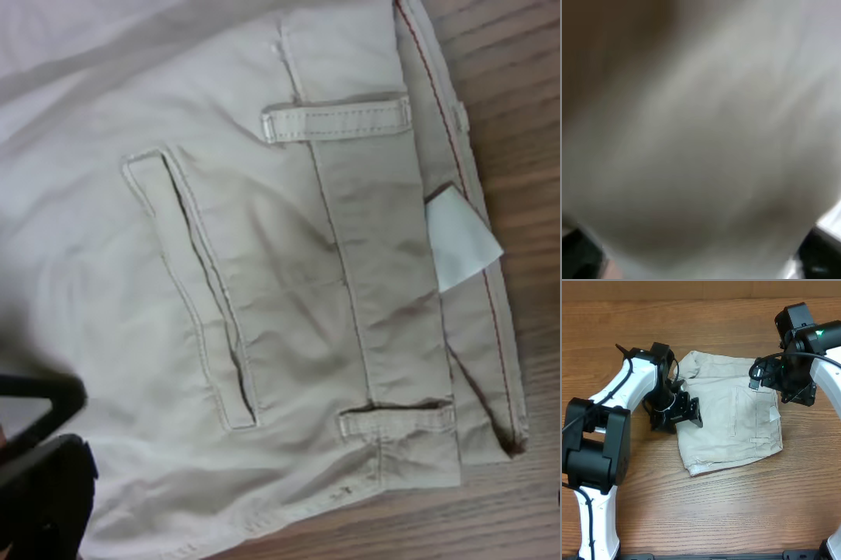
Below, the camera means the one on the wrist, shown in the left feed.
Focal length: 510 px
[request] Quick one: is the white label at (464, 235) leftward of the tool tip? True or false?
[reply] False.
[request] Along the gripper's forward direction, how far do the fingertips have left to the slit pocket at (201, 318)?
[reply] Roughly 148 millimetres.
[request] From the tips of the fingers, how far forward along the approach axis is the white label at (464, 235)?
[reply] Roughly 137 millimetres.
